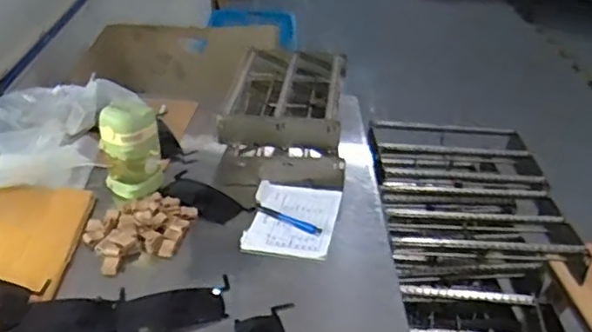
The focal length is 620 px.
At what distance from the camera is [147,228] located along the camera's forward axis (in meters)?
0.939

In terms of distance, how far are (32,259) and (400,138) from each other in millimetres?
720

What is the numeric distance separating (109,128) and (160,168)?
0.490ft

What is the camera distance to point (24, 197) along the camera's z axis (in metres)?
0.988

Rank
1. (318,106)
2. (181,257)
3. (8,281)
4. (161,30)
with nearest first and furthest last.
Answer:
(8,281) → (181,257) → (318,106) → (161,30)

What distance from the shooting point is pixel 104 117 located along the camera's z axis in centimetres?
97.6

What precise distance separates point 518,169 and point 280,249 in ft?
1.907

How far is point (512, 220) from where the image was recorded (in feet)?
3.467

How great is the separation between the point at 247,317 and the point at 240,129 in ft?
1.165

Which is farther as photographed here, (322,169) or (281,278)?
(322,169)

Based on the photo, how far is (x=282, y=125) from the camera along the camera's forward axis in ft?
3.397

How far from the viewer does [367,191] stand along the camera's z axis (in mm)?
1082

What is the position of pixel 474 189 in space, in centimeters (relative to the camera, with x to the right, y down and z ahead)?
(32.6, 4.2, 112.7)

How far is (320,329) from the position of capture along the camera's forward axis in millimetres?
779

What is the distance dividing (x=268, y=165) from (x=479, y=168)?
466 mm

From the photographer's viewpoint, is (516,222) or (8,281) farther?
(516,222)

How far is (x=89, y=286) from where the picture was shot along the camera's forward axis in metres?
0.859

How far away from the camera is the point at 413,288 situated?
3.054 feet

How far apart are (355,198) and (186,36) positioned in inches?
56.46

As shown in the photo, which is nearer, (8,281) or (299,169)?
(8,281)

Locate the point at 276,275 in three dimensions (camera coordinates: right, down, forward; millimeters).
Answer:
(-27, 153, 867)

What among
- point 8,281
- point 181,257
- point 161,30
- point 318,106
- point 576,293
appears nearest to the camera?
point 8,281

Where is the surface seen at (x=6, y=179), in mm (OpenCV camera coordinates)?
(-473, 22, 1011)
